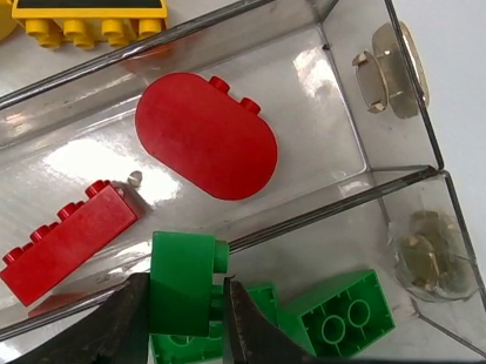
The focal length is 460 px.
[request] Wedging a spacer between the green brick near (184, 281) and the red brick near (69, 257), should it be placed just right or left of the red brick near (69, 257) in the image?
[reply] Right.
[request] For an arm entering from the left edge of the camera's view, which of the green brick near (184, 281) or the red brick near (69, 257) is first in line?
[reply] The red brick.
